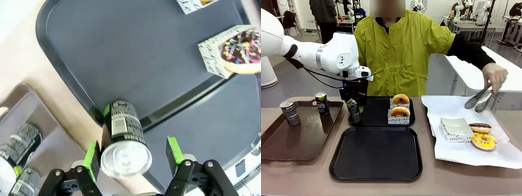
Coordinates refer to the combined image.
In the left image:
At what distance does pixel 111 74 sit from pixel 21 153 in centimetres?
18.8

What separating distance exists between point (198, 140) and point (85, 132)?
0.231 metres

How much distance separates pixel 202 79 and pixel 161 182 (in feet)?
0.858

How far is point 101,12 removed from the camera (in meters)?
0.180

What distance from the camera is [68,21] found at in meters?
0.179

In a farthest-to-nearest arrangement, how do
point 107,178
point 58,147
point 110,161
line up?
point 107,178
point 58,147
point 110,161

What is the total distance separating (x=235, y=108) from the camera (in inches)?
10.45

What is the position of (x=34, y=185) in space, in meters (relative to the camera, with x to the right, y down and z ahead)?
(-0.231, 0.185, 0.251)

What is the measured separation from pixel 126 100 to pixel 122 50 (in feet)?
0.261

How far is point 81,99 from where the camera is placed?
0.227m

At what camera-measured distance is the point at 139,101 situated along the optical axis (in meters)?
0.239

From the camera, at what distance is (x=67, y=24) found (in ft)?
0.592

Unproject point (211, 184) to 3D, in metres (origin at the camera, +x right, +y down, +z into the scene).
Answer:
(0.052, 0.053, 0.079)

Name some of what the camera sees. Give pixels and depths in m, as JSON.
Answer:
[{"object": "slim dark can", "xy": [123, 137], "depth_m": 0.132}]

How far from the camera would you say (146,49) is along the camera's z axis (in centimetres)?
20.7

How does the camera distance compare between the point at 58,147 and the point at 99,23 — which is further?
the point at 58,147

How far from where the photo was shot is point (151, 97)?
239 millimetres
